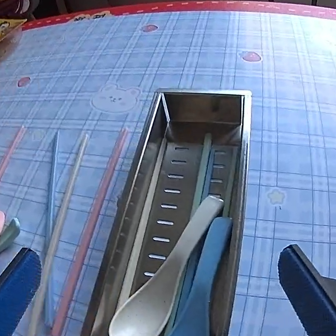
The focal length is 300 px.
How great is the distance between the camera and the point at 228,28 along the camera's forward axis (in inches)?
16.41

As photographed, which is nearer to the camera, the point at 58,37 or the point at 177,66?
the point at 177,66

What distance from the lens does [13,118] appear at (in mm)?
382

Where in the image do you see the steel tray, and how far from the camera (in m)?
[111, 258], 0.207 m

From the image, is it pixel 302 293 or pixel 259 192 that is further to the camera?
pixel 259 192

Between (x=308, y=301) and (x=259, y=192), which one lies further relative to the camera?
(x=259, y=192)

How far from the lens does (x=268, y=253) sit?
228 millimetres

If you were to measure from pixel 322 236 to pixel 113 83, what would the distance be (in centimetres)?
31.0

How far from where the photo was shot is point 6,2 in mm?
727

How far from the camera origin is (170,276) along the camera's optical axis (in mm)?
216

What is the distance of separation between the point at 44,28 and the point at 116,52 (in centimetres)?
24.2

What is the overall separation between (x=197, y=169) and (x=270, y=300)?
137 mm

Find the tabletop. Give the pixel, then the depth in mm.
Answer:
(328, 113), 296 mm

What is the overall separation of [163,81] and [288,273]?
12.23 inches

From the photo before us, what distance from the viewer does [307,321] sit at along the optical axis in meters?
0.081

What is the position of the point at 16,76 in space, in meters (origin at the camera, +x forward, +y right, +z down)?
(0.448, -0.262, -0.159)

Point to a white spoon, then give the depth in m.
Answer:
[160,287], 0.214 m

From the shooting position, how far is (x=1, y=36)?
0.473 m

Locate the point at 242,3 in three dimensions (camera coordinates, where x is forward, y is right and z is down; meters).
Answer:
(0.460, 0.135, -0.292)

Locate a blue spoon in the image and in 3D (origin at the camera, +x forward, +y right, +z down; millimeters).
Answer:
(188,321), at (190, 16, 108)

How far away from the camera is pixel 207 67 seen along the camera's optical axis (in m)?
0.369
